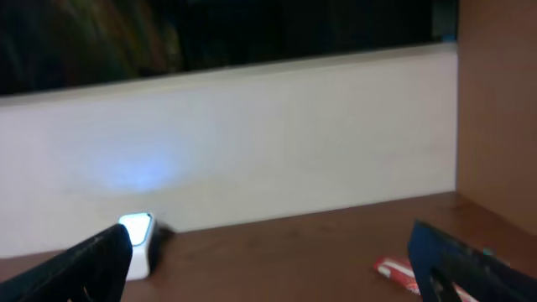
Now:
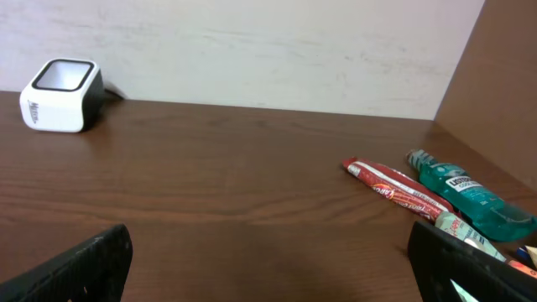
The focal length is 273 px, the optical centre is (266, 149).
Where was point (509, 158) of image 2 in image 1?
out of view
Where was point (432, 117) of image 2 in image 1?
[453, 187]
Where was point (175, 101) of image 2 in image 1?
[217, 226]
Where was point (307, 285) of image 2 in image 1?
out of view
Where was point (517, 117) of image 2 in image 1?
[530, 185]
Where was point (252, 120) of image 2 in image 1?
[285, 232]
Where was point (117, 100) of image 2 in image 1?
[170, 235]
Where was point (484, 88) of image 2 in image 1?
[489, 159]
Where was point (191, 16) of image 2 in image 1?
[220, 160]
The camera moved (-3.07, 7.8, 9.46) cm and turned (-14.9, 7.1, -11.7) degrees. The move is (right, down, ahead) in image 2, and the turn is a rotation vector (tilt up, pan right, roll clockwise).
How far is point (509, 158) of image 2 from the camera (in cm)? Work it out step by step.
Same point in image 1: out of view, so can't triangulate
Depth by eye ~ 50.7 cm
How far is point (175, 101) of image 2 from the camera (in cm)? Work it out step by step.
Same point in image 1: (217, 226)
Lens distortion: small
Corrected for the turn = (217, 226) rotated by (14.9, -7.1, 11.7) degrees = (176, 140)
Shift in y = 140 - 101 = 39 px
Pixels from centre = 140 - 149 = -9 px
Depth = (focal length * move down - pixels from centre * move ahead) / shift = (273 * 7.8 - (-9) * 9.46) / 39 = (2129.4 - (-85.14)) / 39 = 2214.54 / 39 = 56.8 cm
